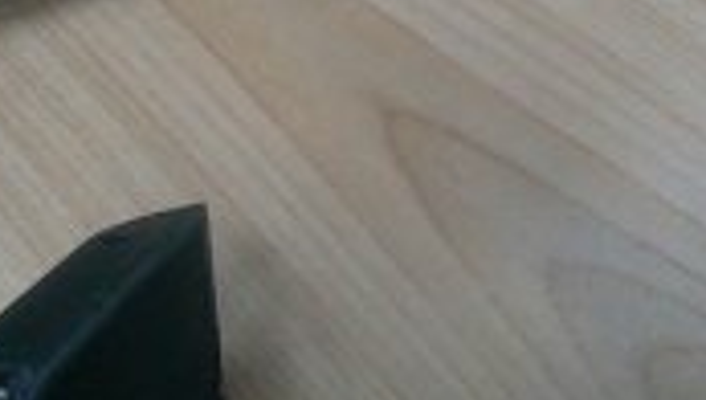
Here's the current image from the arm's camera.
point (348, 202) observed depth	11.4 cm.
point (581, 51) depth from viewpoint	12.1 cm.
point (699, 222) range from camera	10.6 cm.
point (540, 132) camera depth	11.5 cm.
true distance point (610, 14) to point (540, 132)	2.3 cm.
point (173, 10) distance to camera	13.3 cm.
